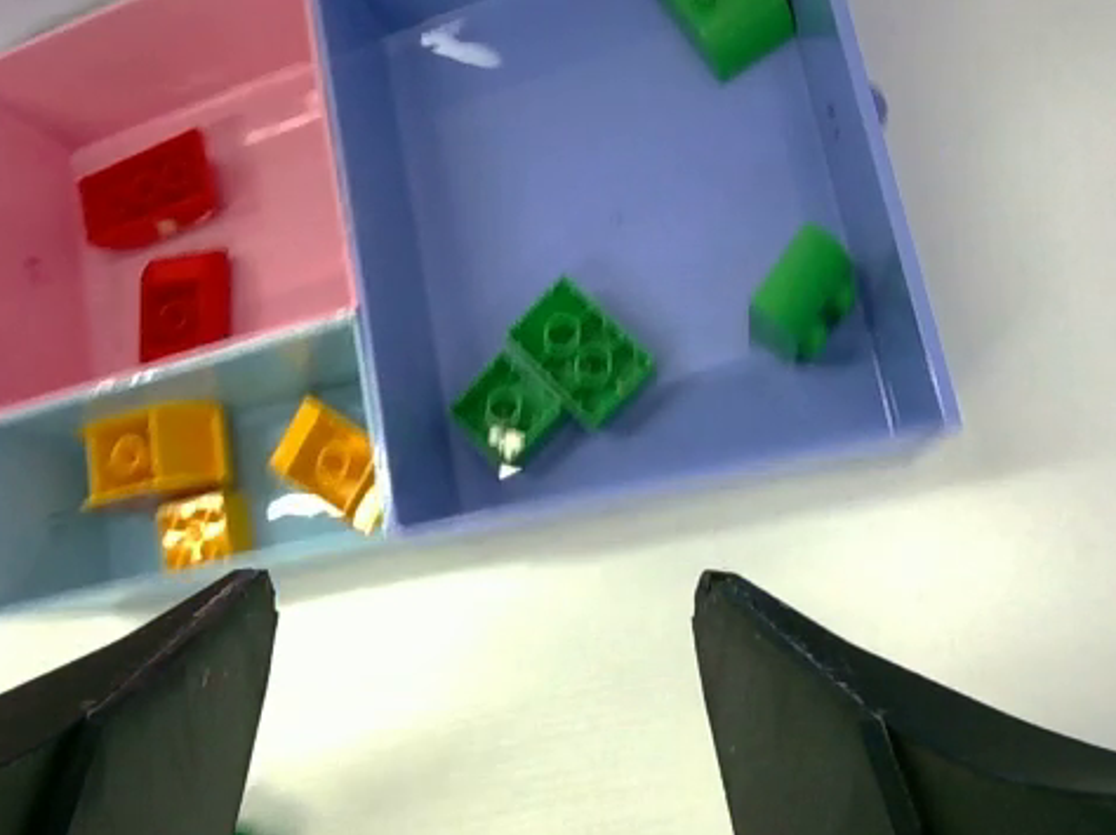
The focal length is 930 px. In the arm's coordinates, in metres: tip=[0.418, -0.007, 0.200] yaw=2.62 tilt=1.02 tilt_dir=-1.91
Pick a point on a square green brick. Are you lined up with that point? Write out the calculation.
Square green brick: at (505, 405)
Spot straight below the gripper: (647, 592)
Offset right in the picture ≈ -0.047 m
Offset up in the picture ≈ 0.068 m
Picture right, in the arm's axes = (cos(yaw), sin(yaw)) = (cos(2.62), sin(2.62)) = (-0.867, 0.498)
Picture up, in the arm's axes = (-sin(yaw), cos(yaw)) = (-0.498, -0.867)
Move = offset right · picture right + offset up · picture up = -0.047 · (-0.867, 0.498) + 0.068 · (-0.498, -0.867) = (0.007, -0.082) m
New position = tip + move = (0.418, -0.007) + (0.007, -0.082) = (0.425, -0.089) m
Length of the move = √(0.007² + (-0.082)²) = 0.082 m
Lined up (within 0.02 m)? 0.082 ≥ 0.02, so no
